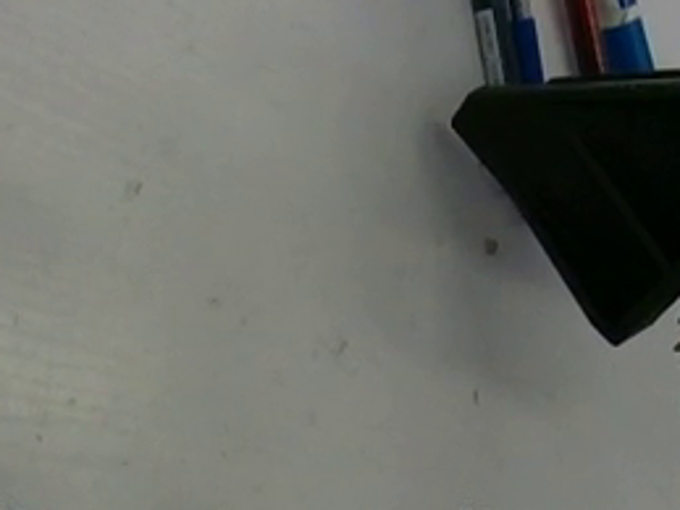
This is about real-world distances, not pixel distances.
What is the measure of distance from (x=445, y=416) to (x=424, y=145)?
8.1 centimetres

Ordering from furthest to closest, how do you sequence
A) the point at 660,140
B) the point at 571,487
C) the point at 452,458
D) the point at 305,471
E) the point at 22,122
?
1. the point at 571,487
2. the point at 452,458
3. the point at 305,471
4. the point at 660,140
5. the point at 22,122

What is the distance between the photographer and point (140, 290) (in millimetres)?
241

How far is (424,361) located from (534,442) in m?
0.060

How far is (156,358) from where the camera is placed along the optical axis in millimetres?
243

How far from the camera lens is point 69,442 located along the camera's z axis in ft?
0.742

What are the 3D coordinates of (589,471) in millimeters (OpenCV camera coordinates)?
(88, 77, 357)

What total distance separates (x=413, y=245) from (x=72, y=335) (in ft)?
0.368

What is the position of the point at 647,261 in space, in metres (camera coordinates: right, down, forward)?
(0.074, 0.002, 0.251)

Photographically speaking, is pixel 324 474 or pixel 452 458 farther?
pixel 452 458

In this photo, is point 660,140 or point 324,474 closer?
point 660,140

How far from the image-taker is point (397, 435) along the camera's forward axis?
29.5cm

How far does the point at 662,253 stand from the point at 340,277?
0.085 m

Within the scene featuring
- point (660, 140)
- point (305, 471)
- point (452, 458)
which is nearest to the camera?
point (660, 140)

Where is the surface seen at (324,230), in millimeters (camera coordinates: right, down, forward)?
(-4, -6, 280)

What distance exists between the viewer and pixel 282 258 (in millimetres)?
270

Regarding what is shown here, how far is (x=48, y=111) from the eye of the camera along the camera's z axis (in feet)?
0.748

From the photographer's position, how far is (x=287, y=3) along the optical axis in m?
0.275

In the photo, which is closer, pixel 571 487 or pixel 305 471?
pixel 305 471

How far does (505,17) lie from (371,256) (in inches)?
3.54

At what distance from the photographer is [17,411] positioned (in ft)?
0.717

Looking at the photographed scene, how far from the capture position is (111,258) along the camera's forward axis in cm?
23.6

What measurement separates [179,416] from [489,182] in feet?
0.436
